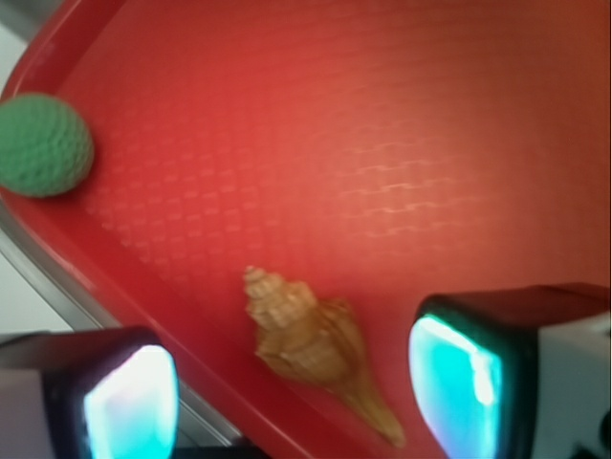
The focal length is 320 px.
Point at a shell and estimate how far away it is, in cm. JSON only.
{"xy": [311, 344], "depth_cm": 9.5}
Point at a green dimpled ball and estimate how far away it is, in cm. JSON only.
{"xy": [40, 143], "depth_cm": 10.5}
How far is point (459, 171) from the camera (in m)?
0.13
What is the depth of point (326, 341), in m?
0.10
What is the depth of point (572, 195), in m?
0.12
